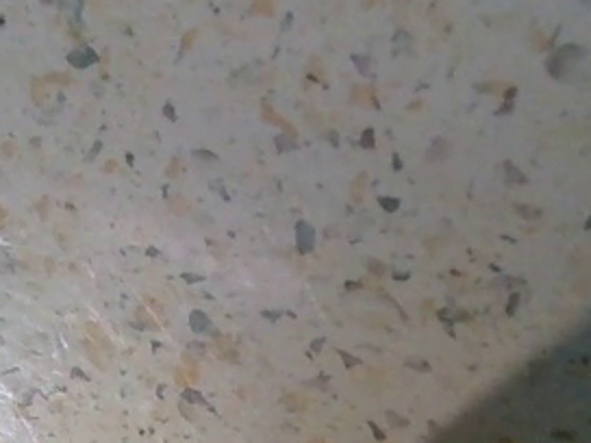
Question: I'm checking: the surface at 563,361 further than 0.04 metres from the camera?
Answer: Yes.

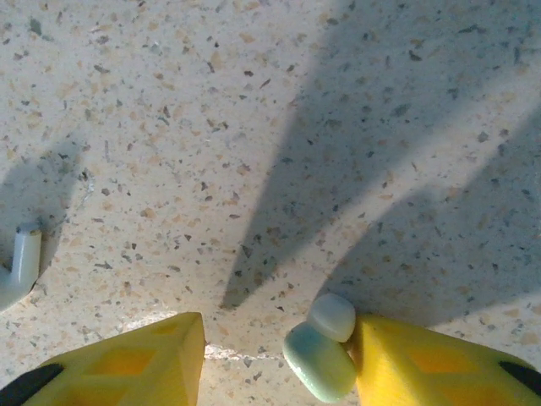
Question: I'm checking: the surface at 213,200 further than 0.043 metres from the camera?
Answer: Yes.

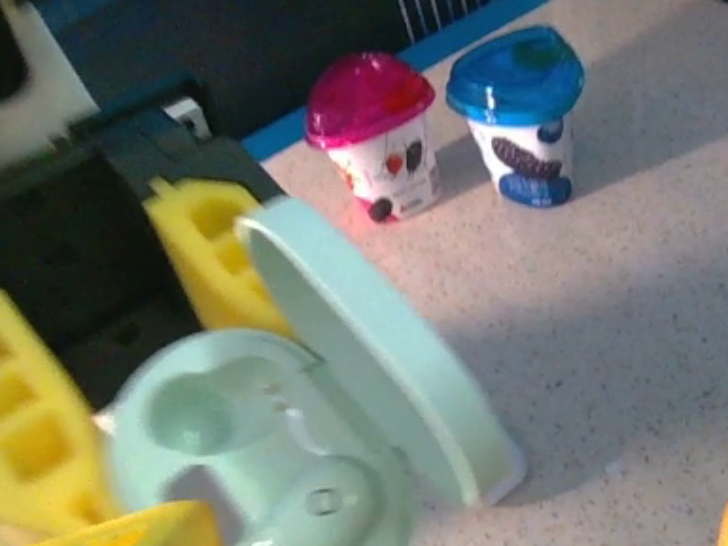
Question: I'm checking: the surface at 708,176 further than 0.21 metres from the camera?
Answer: Yes.

